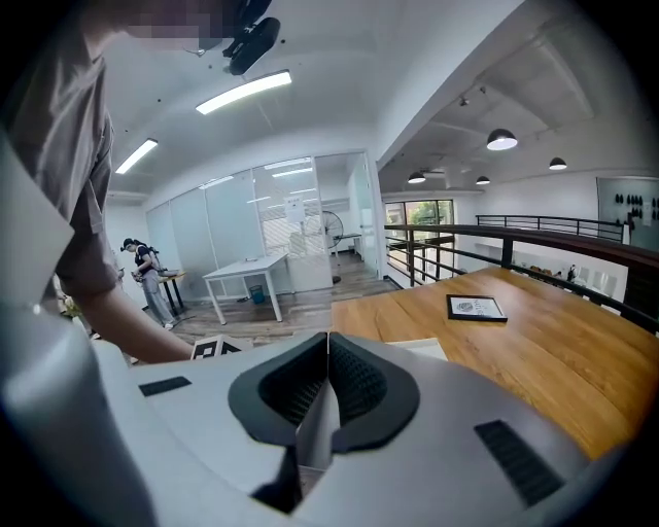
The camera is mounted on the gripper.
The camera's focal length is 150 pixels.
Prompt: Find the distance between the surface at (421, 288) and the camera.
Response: 0.639 m

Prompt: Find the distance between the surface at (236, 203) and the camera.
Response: 2.436 m

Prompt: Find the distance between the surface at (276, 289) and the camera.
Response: 2.732 m

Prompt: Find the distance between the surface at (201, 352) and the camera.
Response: 0.151 m

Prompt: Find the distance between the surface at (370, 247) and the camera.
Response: 2.964 m

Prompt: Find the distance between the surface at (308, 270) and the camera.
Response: 2.683 m

